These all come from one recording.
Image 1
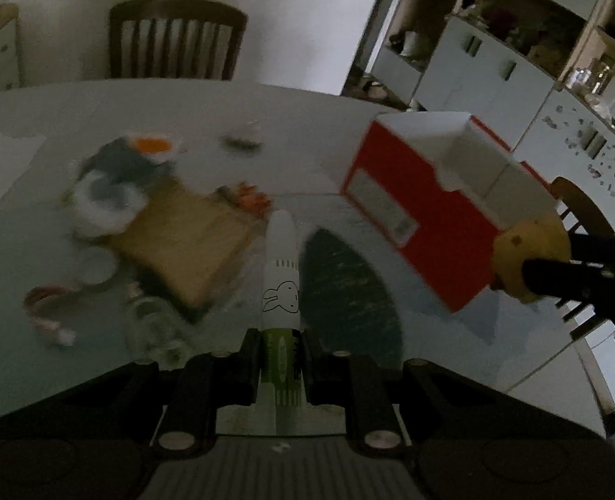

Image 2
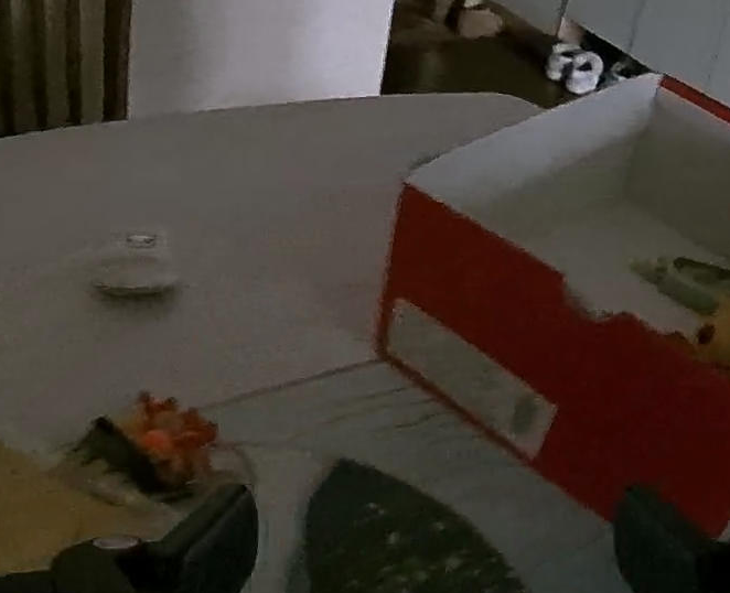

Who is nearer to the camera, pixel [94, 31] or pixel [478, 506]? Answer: Pixel [478, 506] is closer.
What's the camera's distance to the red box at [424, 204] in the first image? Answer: About 34.4 centimetres.
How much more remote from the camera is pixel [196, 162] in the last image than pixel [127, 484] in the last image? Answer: Roughly 23.8 centimetres farther from the camera.
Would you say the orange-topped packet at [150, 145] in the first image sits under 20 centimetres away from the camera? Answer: no
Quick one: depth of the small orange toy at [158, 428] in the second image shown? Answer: 36.7 centimetres from the camera.
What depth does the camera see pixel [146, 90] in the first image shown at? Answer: Depth: 46.3 centimetres.
